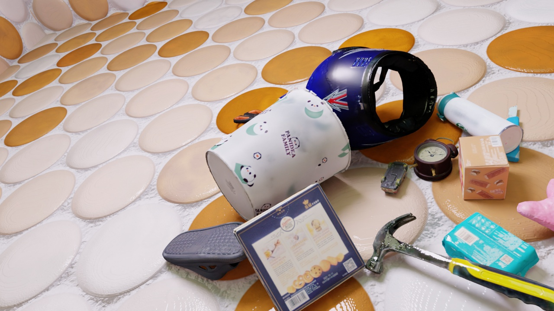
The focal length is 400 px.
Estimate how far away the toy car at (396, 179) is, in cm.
89.0
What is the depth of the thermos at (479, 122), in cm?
92.7
